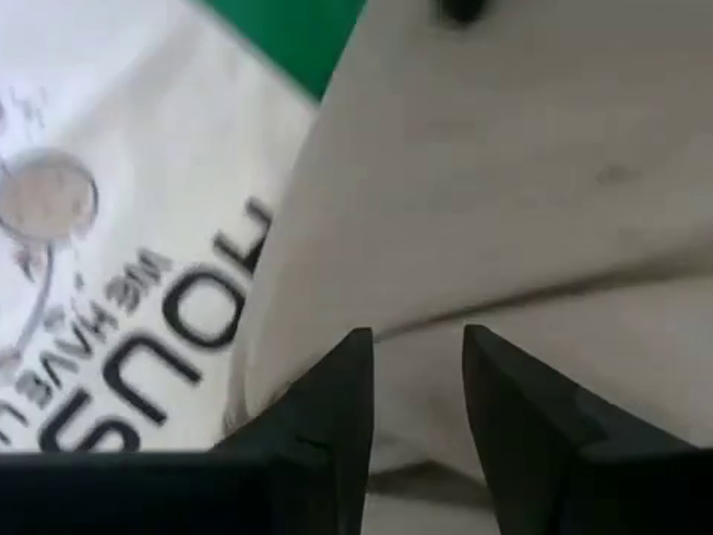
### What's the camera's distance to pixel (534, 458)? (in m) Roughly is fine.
0.07 m

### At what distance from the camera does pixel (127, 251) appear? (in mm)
198 mm

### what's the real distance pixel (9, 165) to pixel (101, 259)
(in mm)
50 mm

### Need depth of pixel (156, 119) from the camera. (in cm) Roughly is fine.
21 cm

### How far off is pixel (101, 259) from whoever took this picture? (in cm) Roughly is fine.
20 cm

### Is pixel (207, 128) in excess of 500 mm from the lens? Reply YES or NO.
NO

